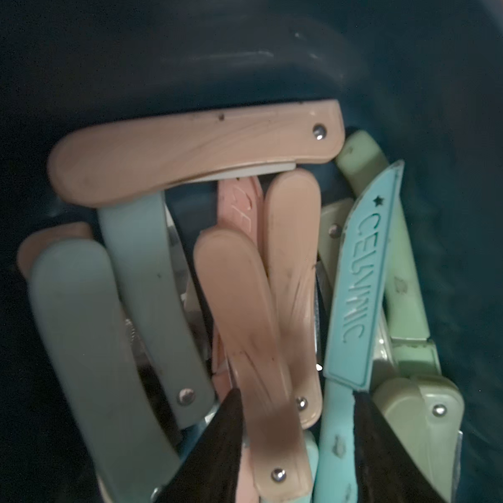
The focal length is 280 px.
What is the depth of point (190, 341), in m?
0.10
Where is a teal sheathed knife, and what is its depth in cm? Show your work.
Location: (365, 236)
Edges: (329, 327), (374, 334)
Span in the image = √((374 − 329)² + (334 − 327)²) = 46 px
Real span ≈ 1.7 cm
Depth = focal length × real span / span in the image = 280 × 1.7 / 46 = 10.3 cm
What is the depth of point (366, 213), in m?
0.11
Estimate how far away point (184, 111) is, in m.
0.10
